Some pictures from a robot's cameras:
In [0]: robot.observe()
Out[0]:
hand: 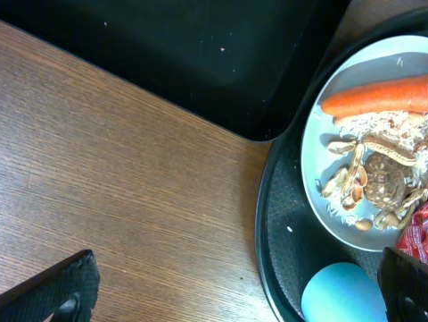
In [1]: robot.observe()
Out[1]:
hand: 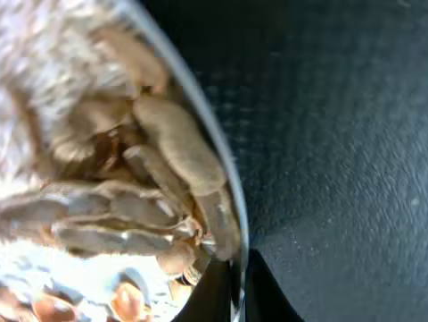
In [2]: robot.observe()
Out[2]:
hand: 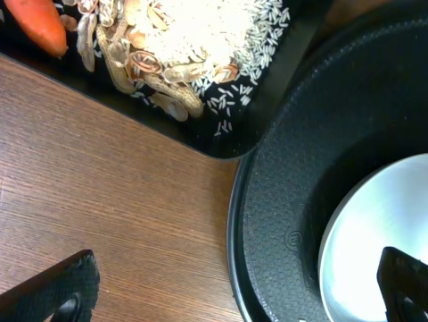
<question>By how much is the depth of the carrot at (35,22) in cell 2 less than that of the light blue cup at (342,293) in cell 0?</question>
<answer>2.7 in.</answer>
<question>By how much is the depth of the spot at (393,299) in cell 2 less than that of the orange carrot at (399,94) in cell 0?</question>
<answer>5.4 in.</answer>
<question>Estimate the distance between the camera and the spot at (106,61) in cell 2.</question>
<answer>7.5 in.</answer>
